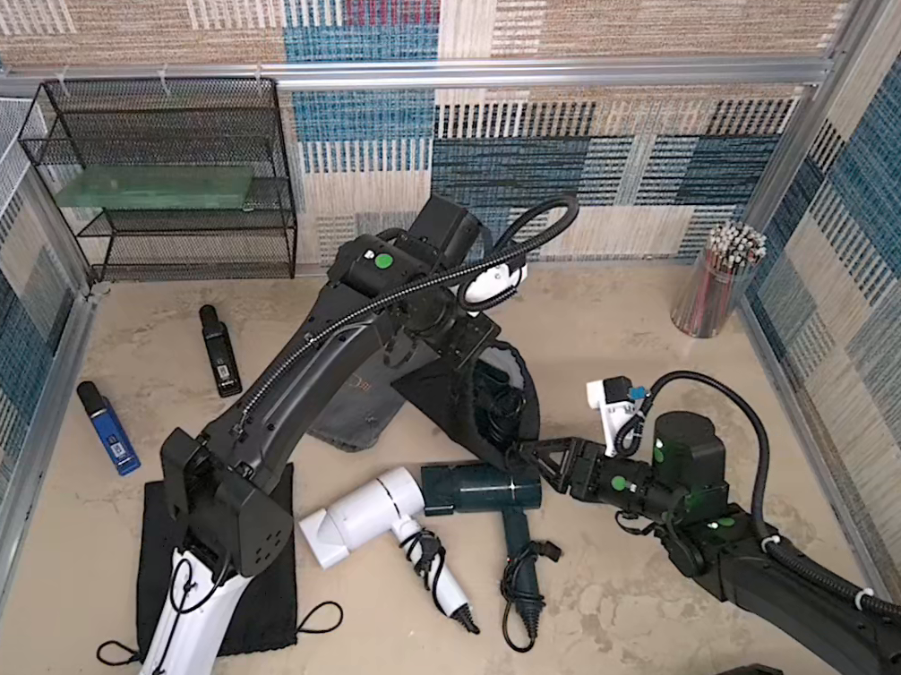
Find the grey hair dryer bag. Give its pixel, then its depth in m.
(354, 415), 1.028 m
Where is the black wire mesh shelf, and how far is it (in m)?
(152, 178), 1.089 m
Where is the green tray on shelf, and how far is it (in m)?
(166, 187), 1.085 m
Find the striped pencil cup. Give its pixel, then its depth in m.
(704, 307), 1.080 m
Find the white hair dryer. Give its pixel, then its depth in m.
(361, 509), 0.891 m
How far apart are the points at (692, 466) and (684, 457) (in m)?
0.013
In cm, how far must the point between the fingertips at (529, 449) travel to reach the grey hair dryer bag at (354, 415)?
29.2
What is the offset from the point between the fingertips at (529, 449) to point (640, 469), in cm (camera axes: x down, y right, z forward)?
0.4, 9.9, -10.3
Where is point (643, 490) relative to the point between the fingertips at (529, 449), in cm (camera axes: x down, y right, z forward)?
2.4, 9.7, -11.6
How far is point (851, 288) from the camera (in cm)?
96.6
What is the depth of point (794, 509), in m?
0.943
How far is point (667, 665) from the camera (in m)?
0.817
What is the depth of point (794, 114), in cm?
103.5
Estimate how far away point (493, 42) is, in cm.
94.6
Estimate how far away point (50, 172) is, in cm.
109.5
